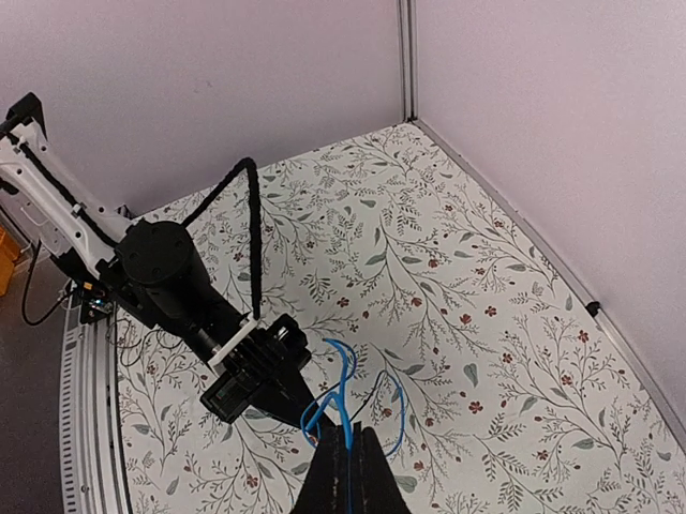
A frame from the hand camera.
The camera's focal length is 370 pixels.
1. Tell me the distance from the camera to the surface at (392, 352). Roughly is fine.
The z-distance from the camera to the surface at (392, 352) is 47 centimeters.
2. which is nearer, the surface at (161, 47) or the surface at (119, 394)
Of the surface at (161, 47) and the surface at (119, 394), the shallower in depth is the surface at (119, 394).
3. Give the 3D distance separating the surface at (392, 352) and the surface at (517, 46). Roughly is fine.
The distance of the surface at (392, 352) from the surface at (517, 46) is about 48 centimeters.
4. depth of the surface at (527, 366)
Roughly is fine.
The picture puts the surface at (527, 366) at a depth of 42 centimeters.
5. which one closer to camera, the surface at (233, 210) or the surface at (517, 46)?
Of the surface at (517, 46) and the surface at (233, 210), the one nearer the lens is the surface at (517, 46).
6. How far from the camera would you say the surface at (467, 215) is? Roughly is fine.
From the viewpoint of this photo, the surface at (467, 215) is 61 centimeters away.
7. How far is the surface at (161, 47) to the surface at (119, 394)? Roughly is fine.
As the crow flies, the surface at (161, 47) to the surface at (119, 394) is 61 centimeters.
